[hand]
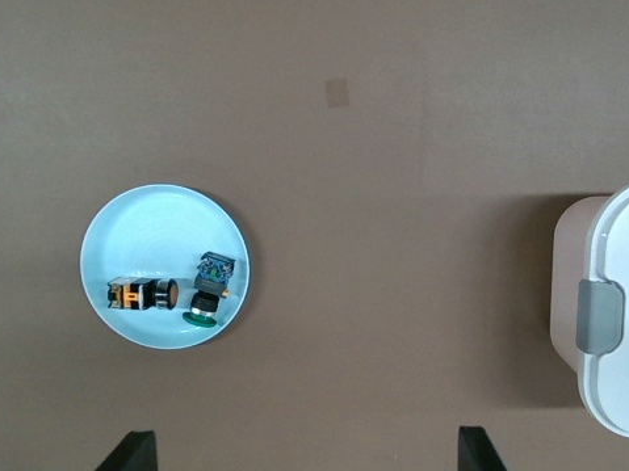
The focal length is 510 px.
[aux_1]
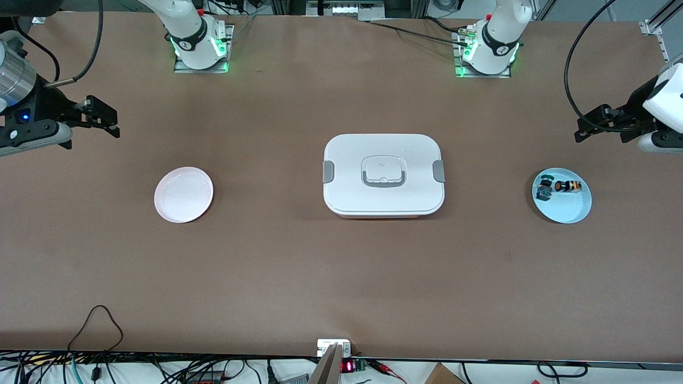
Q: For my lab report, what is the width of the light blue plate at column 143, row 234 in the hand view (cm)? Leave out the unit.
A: 18.6
